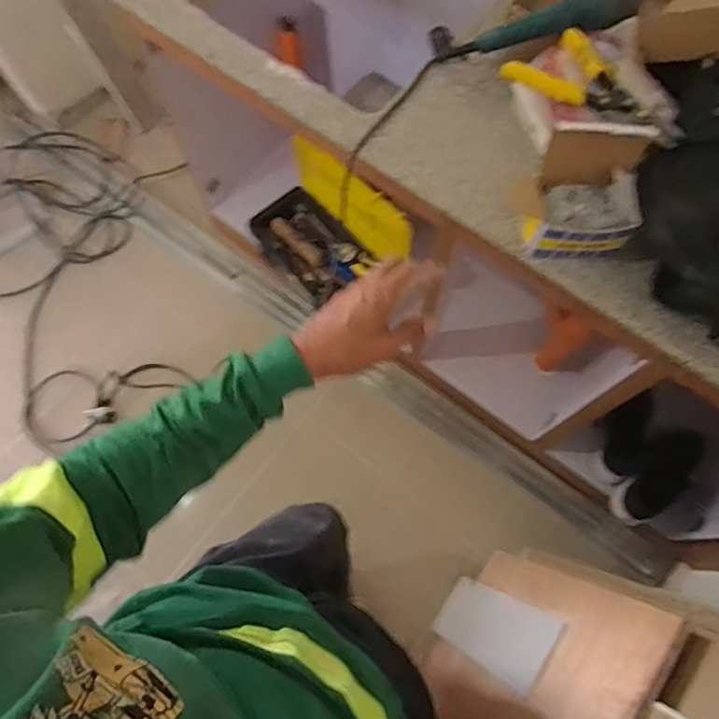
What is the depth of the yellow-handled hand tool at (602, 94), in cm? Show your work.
Opposite edges: (504, 64), (681, 134)
True size across the line of sight: about 25.1 cm
Apparent size = sqrt((681 - 504)^2 + (134 - 64)^2) = 190 px
Focal length: about 540 px
Distance from the camera = focal length * true size / apparent size = 540 * 25.1 / 190 = 71.3 cm
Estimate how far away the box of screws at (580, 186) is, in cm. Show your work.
Opposite edges: (508, 198), (637, 197)
True size across the line of sight: about 17.1 cm
Apparent size = sqrt((637 - 508)^2 + (198 - 197)^2) = 129 px
Distance from the camera = focal length * true size / apparent size = 540 * 17.1 / 129 = 71.6 cm
